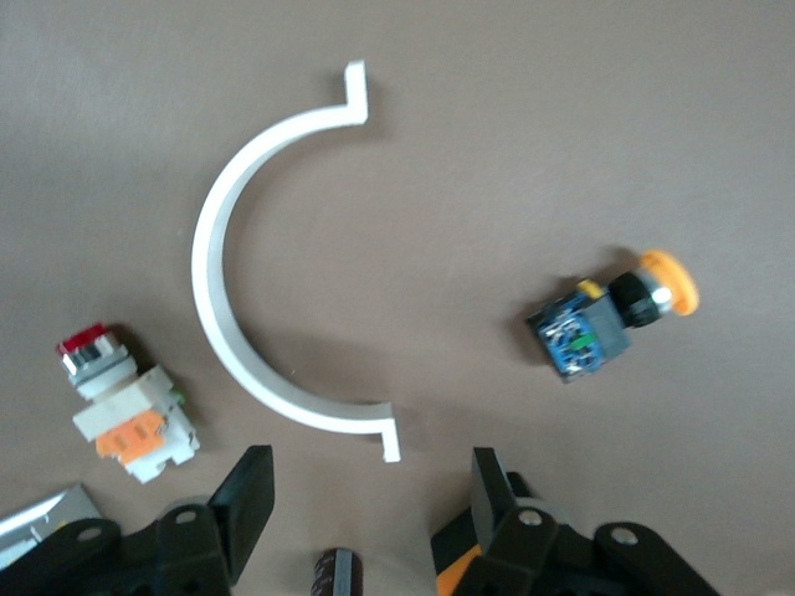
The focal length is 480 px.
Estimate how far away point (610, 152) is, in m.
0.256
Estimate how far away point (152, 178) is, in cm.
24.1
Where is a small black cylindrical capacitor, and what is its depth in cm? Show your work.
Position in the image: (334, 574)
Endpoints: (313, 571), (363, 571)
Size in pixels = 363 - 313 = 50 px
Real size ≈ 2.9 cm
Distance = focal length * real size / size in pixels = 480 * 2.9 / 50 = 27.8 cm
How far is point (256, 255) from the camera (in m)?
0.252
